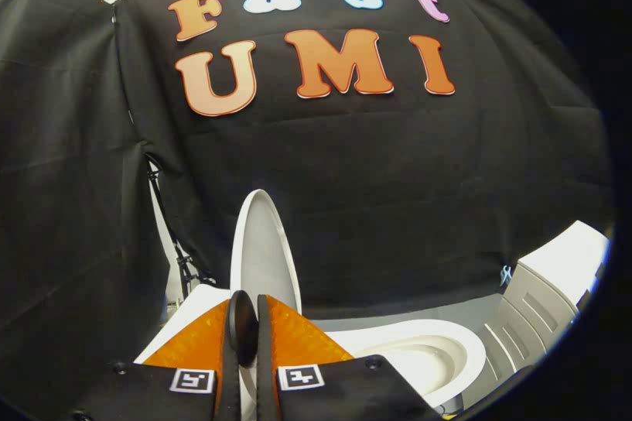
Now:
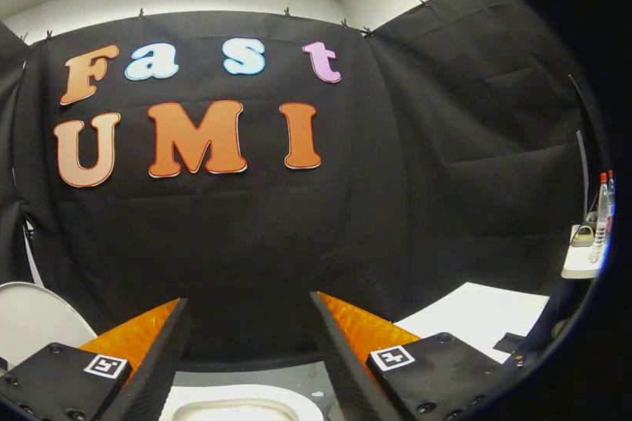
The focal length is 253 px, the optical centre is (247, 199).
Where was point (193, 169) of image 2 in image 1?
[343, 89]
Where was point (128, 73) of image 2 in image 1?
[248, 7]
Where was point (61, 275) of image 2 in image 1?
[188, 218]
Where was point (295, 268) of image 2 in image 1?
[438, 196]
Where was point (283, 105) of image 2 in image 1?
[411, 36]
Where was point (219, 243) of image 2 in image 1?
[373, 167]
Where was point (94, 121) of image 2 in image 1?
[225, 50]
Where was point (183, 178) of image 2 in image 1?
[333, 98]
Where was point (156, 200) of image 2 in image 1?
[306, 121]
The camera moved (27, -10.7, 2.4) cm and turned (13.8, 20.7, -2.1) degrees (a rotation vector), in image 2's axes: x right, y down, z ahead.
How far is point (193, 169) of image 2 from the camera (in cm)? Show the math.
In image 1: (343, 89)
Lens distortion: too large to triangulate
Depth by eye: about 102.4 cm
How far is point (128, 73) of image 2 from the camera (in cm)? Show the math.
In image 1: (248, 7)
Lens distortion: too large to triangulate
Depth by eye: about 97.4 cm
